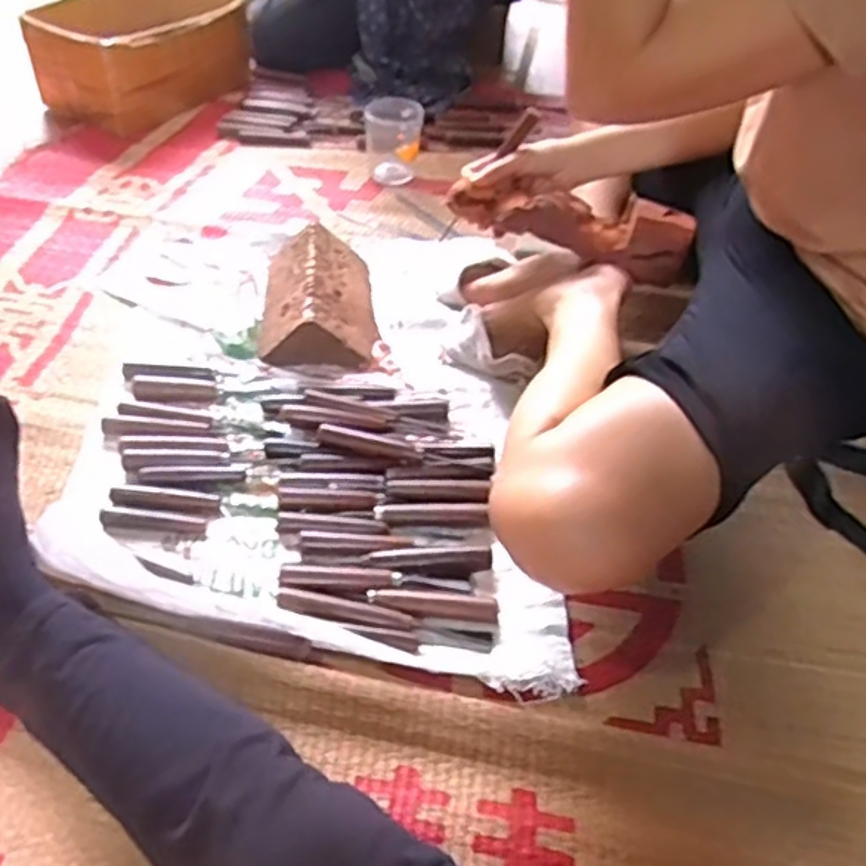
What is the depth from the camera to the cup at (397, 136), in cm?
127.6
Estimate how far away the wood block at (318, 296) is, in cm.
101.5
